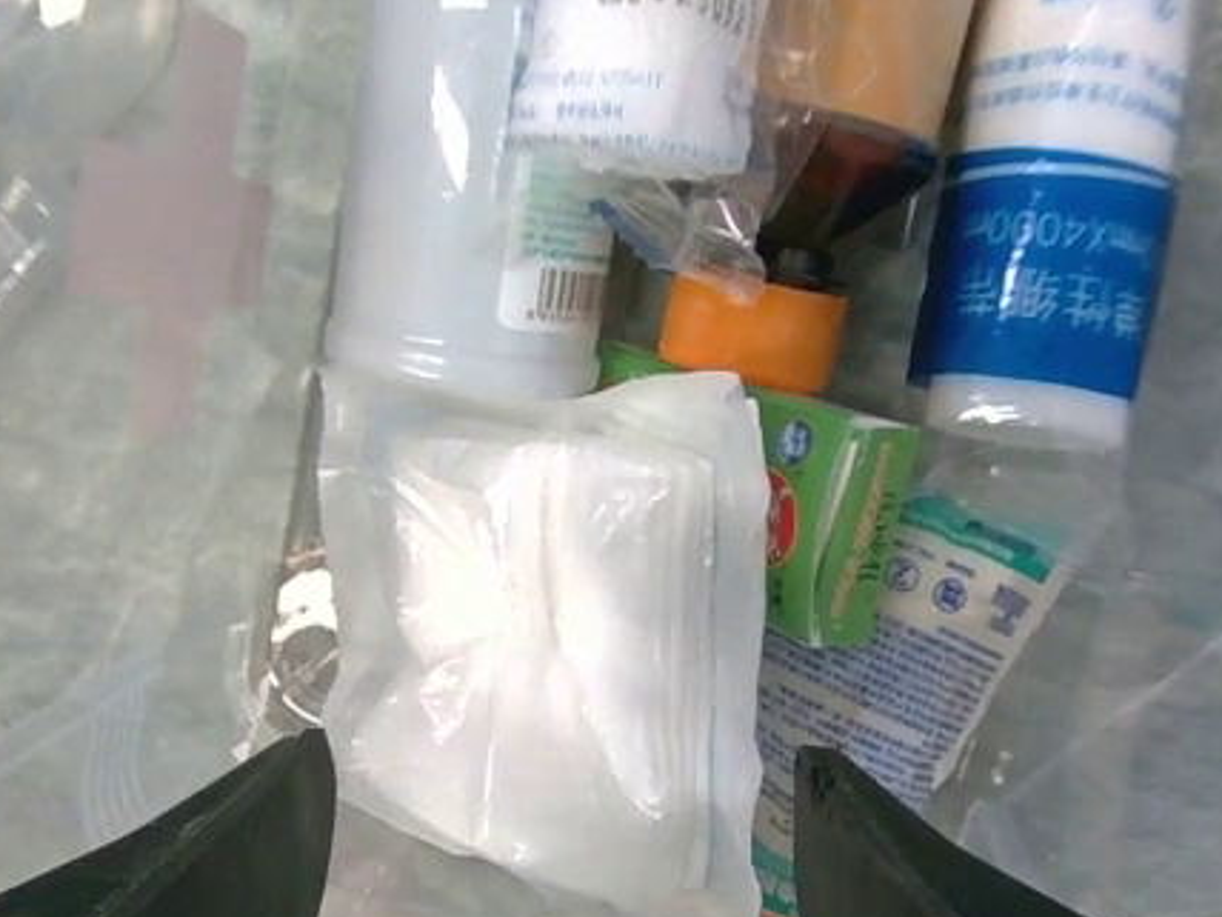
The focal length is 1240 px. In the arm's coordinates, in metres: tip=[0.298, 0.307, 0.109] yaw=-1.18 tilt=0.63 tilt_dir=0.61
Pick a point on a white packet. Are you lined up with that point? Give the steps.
White packet: pixel (541, 527)
Where the gripper would land if it went straight down: (605, 668)
Error right in the image ~ -0.011 m
Error up in the image ~ 0.020 m
Image right, in the arm's axes = (cos(yaw), sin(yaw)) = (cos(-1.18), sin(-1.18)) = (0.381, -0.925)
Image up, in the arm's axes = (-sin(yaw), cos(yaw)) = (0.925, 0.381)
Move = error right * image right + error up * image up = -0.011 * (0.381, -0.925) + 0.020 * (0.925, 0.381) = (0.014, 0.018) m
Goal = tip + move = (0.298, 0.307) + (0.014, 0.018) = (0.312, 0.325) m
Distance to move = sqrt(0.014**2 + 0.018**2) = 0.023 m
Lined up (within 0.02 m)? 0.023 >= 0.02, so no
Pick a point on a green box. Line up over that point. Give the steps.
Green box: pixel (835, 449)
Where the gripper would land if it went straight down: (605, 668)
Error right in the image ~ 0.032 m
Error up in the image ~ 0.033 m
Image right, in the arm's axes = (cos(yaw), sin(yaw)) = (cos(-1.18), sin(-1.18)) = (0.381, -0.925)
Image up, in the arm's axes = (-sin(yaw), cos(yaw)) = (0.925, 0.381)
Move = error right * image right + error up * image up = 0.032 * (0.381, -0.925) + 0.033 * (0.925, 0.381) = (0.043, -0.017) m
Goal = tip + move = (0.298, 0.307) + (0.043, -0.017) = (0.341, 0.290) m
Distance to move = sqrt(0.043**2 + (-0.017)**2) = 0.046 m
Lined up before the move (within 0.02 m)? 0.046 >= 0.02, so no
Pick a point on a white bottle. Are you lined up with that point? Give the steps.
White bottle: pixel (475, 244)
Where the gripper would land if it went straight down: (605, 668)
Error right in the image ~ -0.022 m
Error up in the image ~ 0.062 m
Image right, in the arm's axes = (cos(yaw), sin(yaw)) = (cos(-1.18), sin(-1.18)) = (0.381, -0.925)
Image up, in the arm's axes = (-sin(yaw), cos(yaw)) = (0.925, 0.381)
Move = error right * image right + error up * image up = -0.022 * (0.381, -0.925) + 0.062 * (0.925, 0.381) = (0.049, 0.044) m
Goal = tip + move = (0.298, 0.307) + (0.049, 0.044) = (0.347, 0.351) m
Distance to move = sqrt(0.049**2 + 0.044**2) = 0.066 m
Lined up (within 0.02 m)? 0.066 >= 0.02, so no
